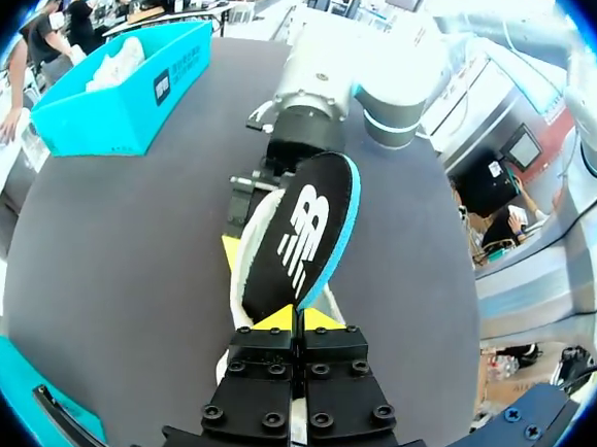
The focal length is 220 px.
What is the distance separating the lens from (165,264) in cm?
22.7

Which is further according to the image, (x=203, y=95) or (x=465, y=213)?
(x=465, y=213)

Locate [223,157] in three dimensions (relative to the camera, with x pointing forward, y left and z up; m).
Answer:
(0.314, 0.117, 0.103)

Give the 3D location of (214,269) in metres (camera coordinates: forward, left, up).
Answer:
(0.241, 0.099, -0.054)

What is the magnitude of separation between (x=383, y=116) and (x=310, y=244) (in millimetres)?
257

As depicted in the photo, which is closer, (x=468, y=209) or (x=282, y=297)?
(x=282, y=297)

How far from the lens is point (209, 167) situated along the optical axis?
300 mm

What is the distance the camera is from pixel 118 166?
0.260 m

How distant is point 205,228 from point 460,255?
457 mm

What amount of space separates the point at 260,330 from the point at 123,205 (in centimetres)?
29.0

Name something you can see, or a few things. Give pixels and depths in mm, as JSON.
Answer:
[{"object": "insole", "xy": [299, 238], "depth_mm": 126}, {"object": "shoe", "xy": [240, 268], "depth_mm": 177}]

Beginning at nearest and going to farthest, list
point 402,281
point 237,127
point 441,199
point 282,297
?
point 282,297 < point 402,281 < point 237,127 < point 441,199

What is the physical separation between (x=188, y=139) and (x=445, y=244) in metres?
0.505

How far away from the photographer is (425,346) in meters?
0.253

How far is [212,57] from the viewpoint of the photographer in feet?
1.533

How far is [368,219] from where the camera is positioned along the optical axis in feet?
1.072

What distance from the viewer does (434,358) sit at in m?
0.246

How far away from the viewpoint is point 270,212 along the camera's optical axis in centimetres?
18.1
